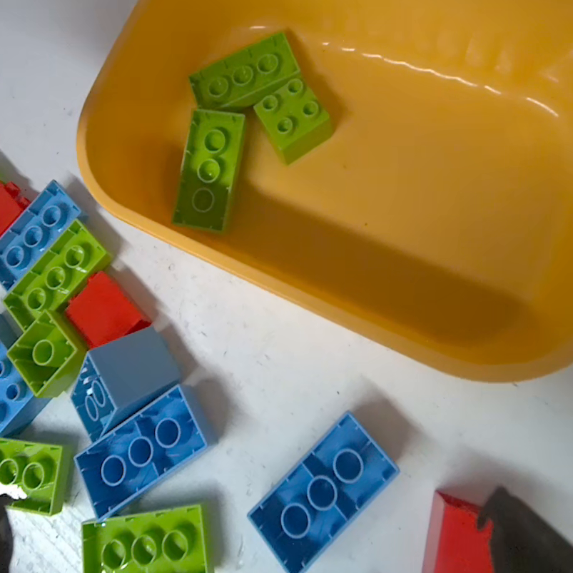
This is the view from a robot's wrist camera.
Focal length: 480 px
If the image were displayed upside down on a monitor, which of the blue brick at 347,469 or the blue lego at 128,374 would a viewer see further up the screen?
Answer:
The blue brick
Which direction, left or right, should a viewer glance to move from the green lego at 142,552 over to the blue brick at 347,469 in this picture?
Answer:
Right
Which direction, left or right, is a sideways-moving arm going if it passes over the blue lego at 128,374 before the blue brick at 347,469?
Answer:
Right
